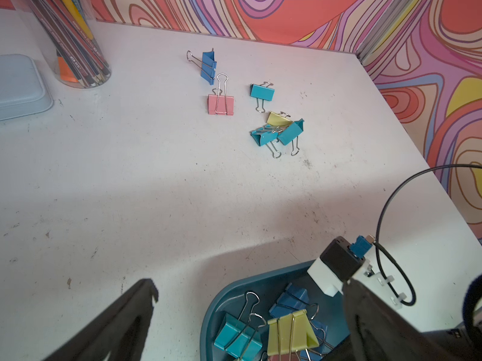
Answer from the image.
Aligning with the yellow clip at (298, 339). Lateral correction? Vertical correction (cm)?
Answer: Before approaching the yellow clip at (298, 339), the arm must first move 5.7 cm right and 15.7 cm down.
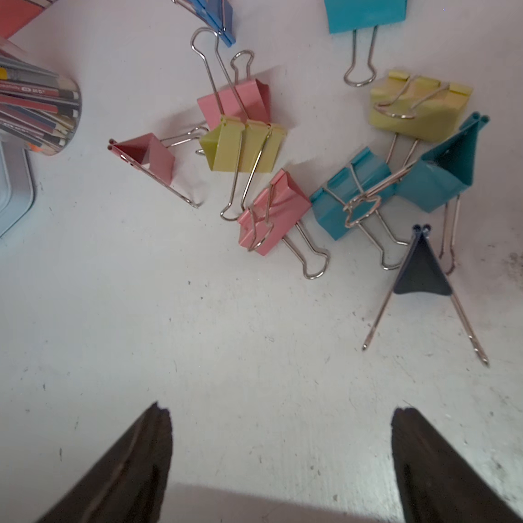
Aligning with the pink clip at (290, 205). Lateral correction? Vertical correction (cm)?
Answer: Before approaching the pink clip at (290, 205), the arm must first move 0.0 cm right and 2.4 cm up.
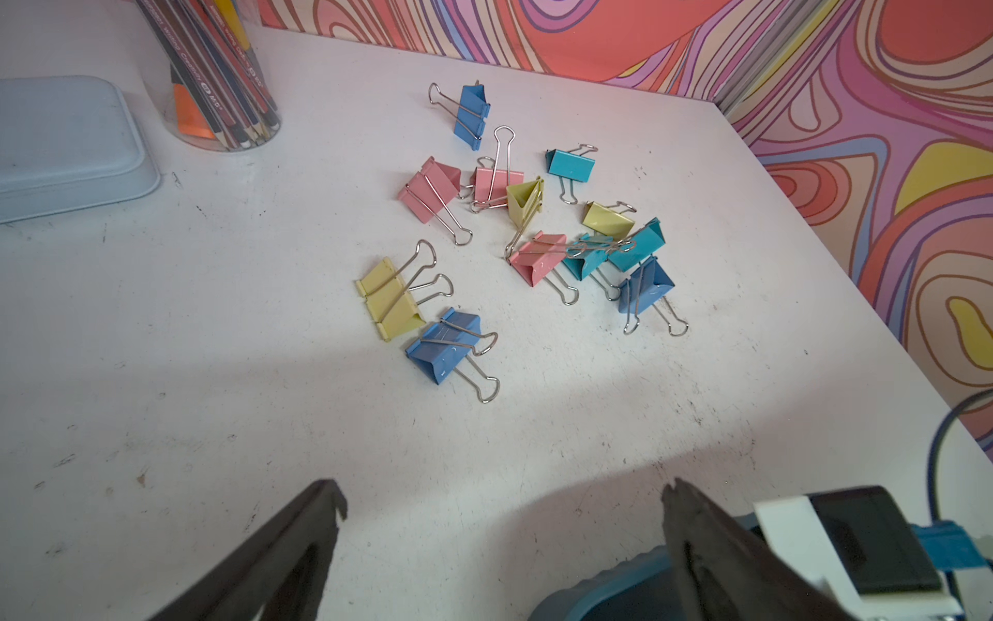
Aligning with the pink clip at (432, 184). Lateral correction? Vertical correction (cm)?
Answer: Before approaching the pink clip at (432, 184), the arm must first move 5.4 cm left and 4.1 cm up.
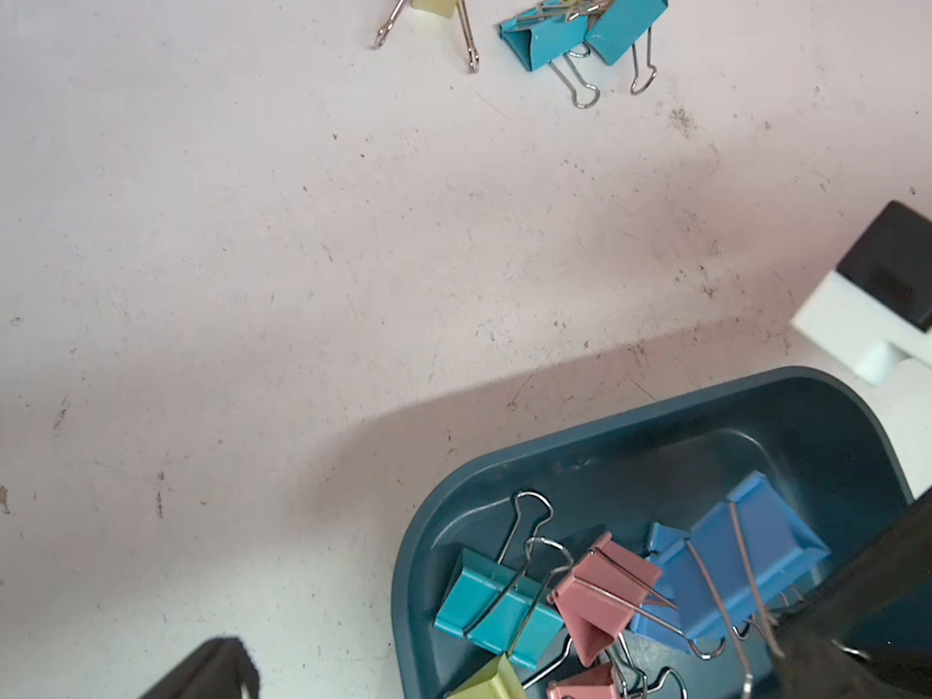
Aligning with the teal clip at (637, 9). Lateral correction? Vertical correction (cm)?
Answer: Before approaching the teal clip at (637, 9), the arm must first move 7.6 cm right and 10.2 cm up.
